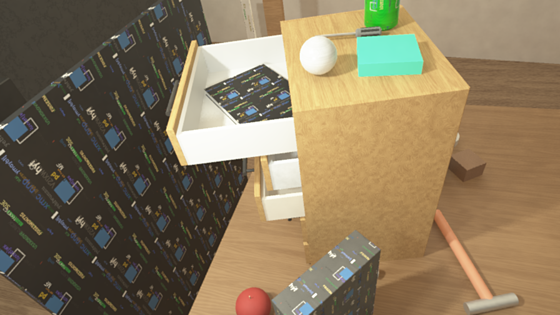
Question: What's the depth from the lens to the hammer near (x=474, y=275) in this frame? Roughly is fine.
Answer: 84 centimeters

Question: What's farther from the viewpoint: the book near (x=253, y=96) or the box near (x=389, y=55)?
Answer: the book

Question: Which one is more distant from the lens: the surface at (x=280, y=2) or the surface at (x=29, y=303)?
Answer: the surface at (x=280, y=2)

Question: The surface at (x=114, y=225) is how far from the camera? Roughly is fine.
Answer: 101 centimeters

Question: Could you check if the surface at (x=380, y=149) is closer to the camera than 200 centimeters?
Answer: yes

